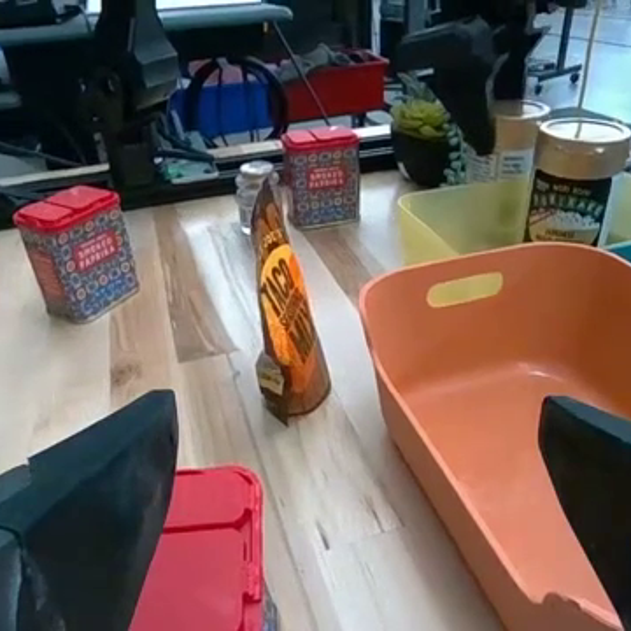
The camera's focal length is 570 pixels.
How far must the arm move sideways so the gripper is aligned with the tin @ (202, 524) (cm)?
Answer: 4.2 cm to the left to line up with the tin @ (202, 524).
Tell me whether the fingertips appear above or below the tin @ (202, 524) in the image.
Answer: In the image, the fingertips are above the tin @ (202, 524).
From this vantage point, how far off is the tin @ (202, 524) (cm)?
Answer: Approximately 16.4 cm.
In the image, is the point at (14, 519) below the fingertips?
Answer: Yes.
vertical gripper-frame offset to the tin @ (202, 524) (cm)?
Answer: Shift 5.7 cm down to line up.
